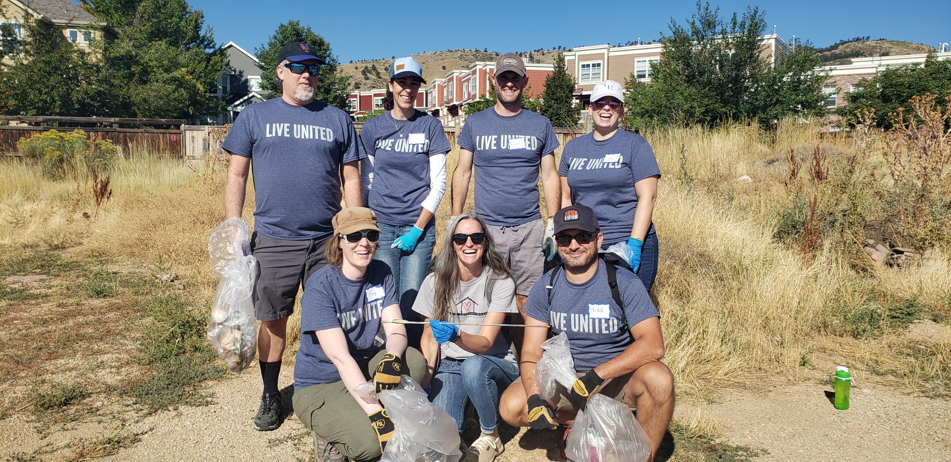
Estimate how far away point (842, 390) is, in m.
3.578
